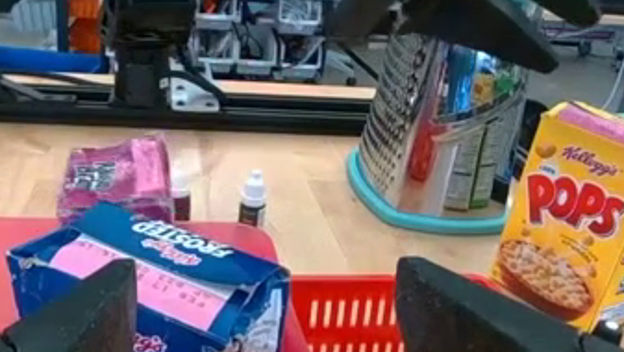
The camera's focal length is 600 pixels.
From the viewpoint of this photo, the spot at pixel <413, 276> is 103 mm away.
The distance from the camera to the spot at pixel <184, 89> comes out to 624 mm.
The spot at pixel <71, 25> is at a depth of 2405 mm.
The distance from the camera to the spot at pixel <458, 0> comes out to 311 mm.
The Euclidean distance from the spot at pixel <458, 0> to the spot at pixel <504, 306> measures 250 mm.
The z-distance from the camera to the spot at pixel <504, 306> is 88 mm.
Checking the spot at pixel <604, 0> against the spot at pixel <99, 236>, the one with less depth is the spot at pixel <99, 236>.
